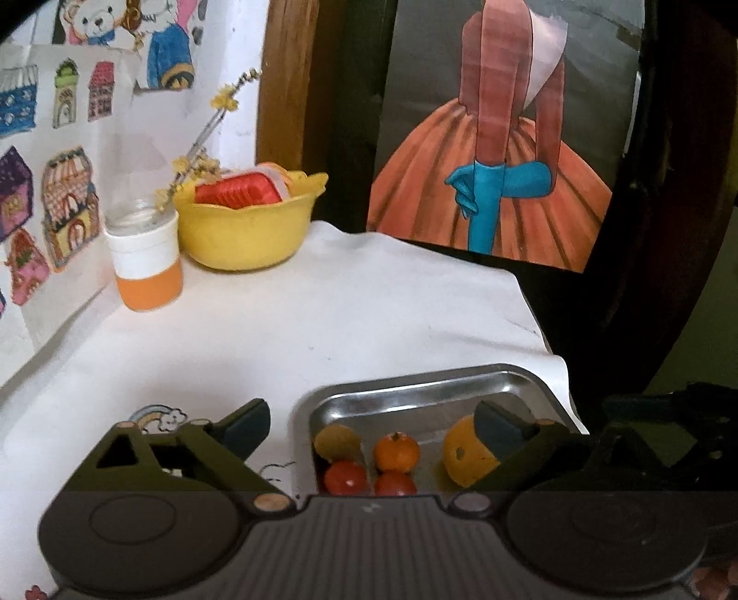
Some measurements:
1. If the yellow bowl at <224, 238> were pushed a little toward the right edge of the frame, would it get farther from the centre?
No.
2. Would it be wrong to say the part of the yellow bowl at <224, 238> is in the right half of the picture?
Yes.
